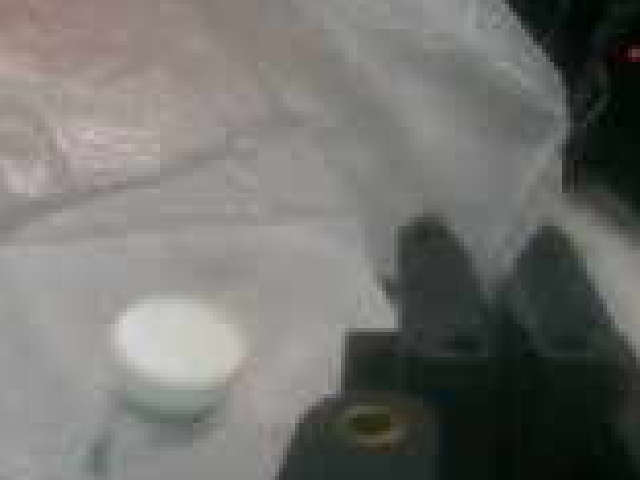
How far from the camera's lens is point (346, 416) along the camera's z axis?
7.5 cm

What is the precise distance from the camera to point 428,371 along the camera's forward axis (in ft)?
0.268

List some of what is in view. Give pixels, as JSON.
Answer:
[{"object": "bag", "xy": [51, 75]}, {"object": "jar", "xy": [166, 371]}]

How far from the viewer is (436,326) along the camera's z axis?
87 mm

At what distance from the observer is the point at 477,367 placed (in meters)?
0.081
